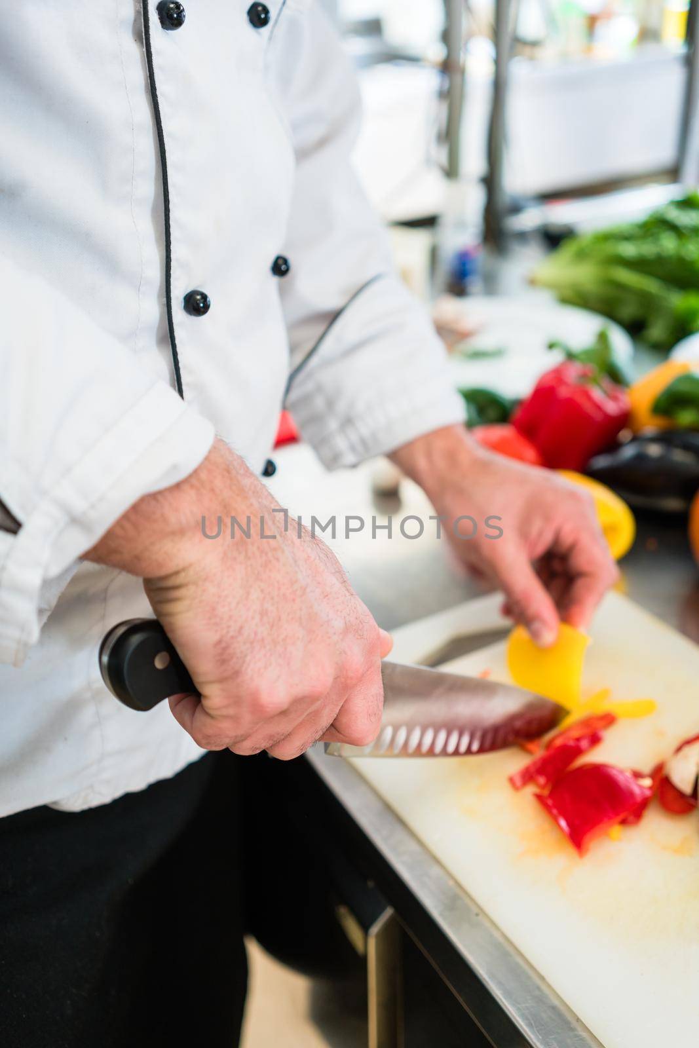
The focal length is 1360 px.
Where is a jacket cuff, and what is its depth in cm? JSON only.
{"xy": [374, 378], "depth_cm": 96.1}
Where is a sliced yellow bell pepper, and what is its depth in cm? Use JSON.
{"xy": [549, 665], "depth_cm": 93.3}
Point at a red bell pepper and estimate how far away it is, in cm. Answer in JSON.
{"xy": [572, 414], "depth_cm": 117.5}
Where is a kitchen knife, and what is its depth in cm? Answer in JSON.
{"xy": [405, 716], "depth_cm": 83.3}
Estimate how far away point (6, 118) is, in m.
0.714
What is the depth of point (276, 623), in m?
0.675
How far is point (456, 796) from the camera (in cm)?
88.0
